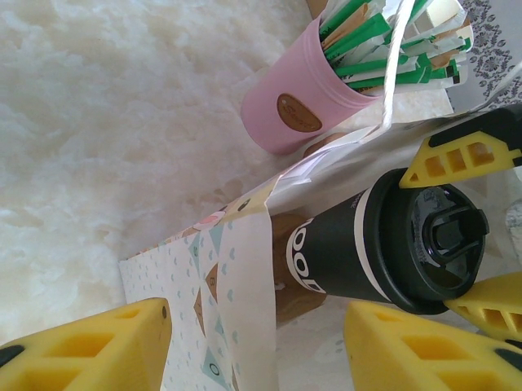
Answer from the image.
> Suppose someone nudged the white strip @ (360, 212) closer to the gripper. In the camera's view, would it shift right or left?
left
> Panning which way, right or left, would bring the white strip through the centre of the view before it exits?
right
